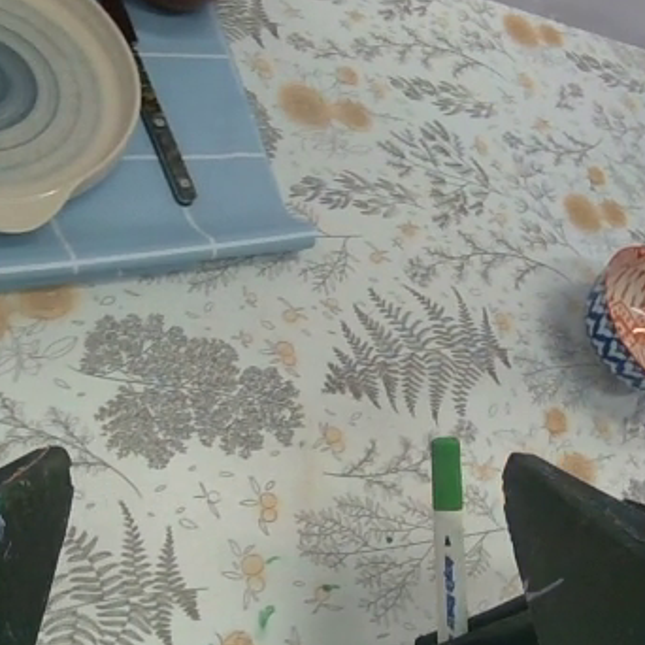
my fingertips and the knife at (148, 102): how far apart?
[A] 18.5cm
[B] 38.4cm
B
